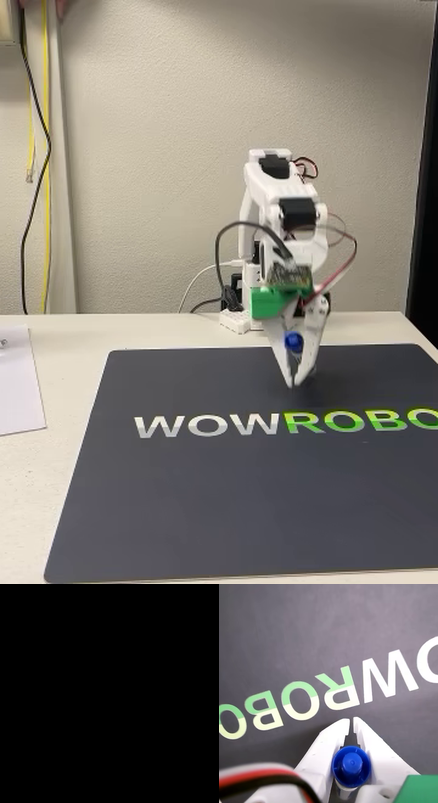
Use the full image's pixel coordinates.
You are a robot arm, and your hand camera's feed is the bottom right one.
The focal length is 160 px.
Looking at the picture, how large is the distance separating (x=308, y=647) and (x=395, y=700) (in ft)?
0.313

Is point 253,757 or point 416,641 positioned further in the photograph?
point 253,757

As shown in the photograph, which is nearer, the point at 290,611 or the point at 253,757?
the point at 290,611

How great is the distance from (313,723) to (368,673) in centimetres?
7.6

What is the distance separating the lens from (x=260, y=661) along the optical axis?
0.530ft

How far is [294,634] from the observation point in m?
0.150

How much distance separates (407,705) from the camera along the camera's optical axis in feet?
0.472

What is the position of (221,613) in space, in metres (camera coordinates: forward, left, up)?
(0.159, 0.102, 0.076)

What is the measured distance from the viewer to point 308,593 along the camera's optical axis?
140 mm

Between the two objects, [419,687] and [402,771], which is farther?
[419,687]

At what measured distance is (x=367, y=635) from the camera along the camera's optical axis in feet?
0.454

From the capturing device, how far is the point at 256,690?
0.169 m

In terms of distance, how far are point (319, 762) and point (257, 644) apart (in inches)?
5.08

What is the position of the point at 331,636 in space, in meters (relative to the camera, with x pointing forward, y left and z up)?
(0.144, -0.003, 0.051)

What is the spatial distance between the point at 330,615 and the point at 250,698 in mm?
115

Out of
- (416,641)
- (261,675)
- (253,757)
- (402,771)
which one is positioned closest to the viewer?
(402,771)

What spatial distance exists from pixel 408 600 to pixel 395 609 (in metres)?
0.012

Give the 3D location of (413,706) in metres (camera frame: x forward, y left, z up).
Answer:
(0.143, -0.080, -0.013)

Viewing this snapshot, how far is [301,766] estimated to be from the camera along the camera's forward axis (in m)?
0.078

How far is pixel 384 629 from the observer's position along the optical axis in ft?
0.442

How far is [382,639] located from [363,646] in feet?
0.059

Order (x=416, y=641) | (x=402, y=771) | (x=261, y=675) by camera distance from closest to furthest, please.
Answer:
(x=402, y=771), (x=416, y=641), (x=261, y=675)

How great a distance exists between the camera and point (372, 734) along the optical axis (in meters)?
0.102
